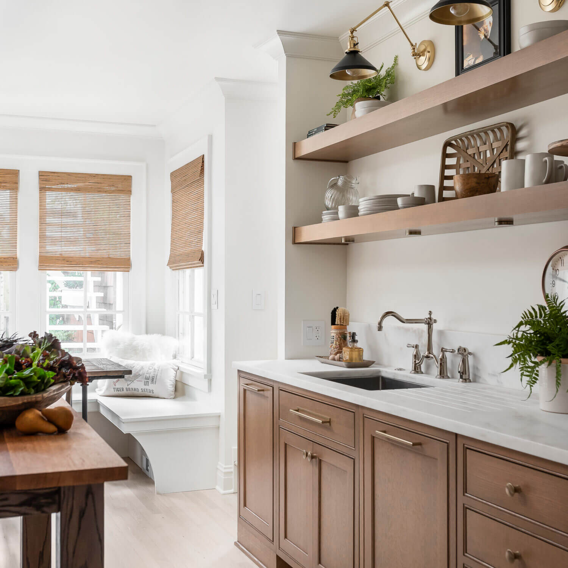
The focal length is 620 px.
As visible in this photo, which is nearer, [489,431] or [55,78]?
[489,431]

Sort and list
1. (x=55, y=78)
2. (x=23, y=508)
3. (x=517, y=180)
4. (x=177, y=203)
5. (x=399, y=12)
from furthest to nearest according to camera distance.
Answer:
(x=177, y=203), (x=55, y=78), (x=399, y=12), (x=517, y=180), (x=23, y=508)

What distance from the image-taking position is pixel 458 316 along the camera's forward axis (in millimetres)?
2596

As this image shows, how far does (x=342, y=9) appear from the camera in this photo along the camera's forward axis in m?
3.01

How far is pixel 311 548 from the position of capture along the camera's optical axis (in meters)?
2.46

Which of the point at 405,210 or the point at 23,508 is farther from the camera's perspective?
the point at 405,210

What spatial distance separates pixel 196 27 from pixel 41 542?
8.29ft

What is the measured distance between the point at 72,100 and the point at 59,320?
70.3 inches

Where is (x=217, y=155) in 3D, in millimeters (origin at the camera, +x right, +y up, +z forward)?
(-463, 890, 4258)

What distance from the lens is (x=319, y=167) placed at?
134 inches

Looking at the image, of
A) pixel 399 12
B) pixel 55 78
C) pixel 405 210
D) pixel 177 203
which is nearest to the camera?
pixel 405 210

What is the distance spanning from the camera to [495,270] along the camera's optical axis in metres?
2.41

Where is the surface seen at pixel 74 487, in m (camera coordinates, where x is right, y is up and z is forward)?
(-0.48, -0.46, 1.40)

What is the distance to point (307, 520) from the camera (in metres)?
2.50

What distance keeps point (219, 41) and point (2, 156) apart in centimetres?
245

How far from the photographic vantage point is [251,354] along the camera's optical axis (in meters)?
4.11

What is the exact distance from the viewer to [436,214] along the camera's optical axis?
2305 mm

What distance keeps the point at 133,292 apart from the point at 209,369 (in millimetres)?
1338

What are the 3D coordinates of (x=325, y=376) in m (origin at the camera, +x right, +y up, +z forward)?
(0.19, -0.42, 2.78)

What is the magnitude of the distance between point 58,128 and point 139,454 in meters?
2.72

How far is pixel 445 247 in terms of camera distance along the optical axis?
2686 mm

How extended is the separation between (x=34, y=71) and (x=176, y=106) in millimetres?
1087

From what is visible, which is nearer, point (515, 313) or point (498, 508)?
point (498, 508)
